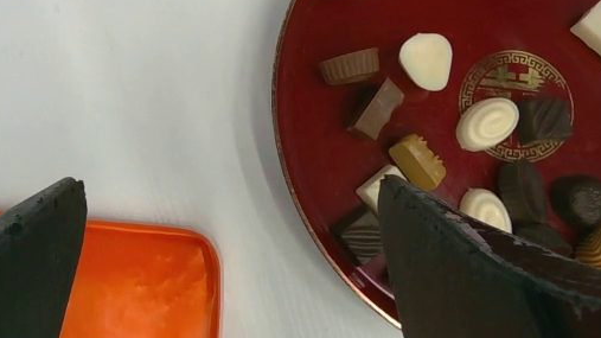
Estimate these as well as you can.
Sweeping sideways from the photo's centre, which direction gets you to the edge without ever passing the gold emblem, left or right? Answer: Left
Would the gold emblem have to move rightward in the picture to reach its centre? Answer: No
